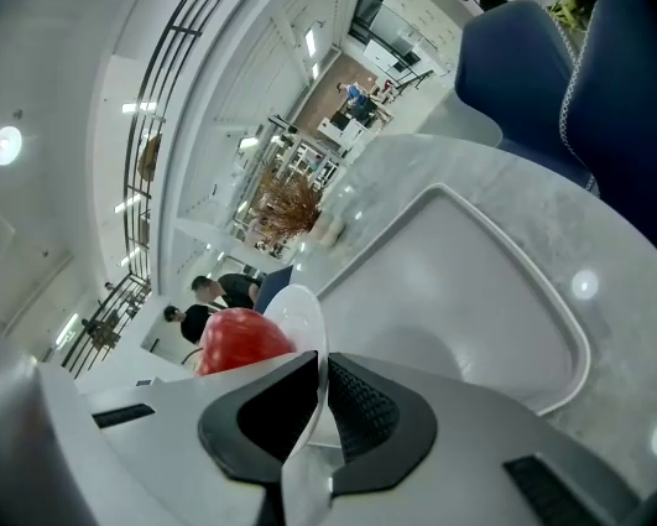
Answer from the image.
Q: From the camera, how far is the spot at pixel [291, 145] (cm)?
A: 192.3
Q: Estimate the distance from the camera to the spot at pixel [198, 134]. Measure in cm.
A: 164.6
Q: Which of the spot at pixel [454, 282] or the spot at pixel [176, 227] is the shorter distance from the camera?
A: spot at pixel [454, 282]
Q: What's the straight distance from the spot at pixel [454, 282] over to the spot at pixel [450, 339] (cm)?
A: 4.7
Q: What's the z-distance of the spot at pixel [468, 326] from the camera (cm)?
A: 11.2
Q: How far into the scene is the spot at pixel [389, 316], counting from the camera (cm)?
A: 18.6
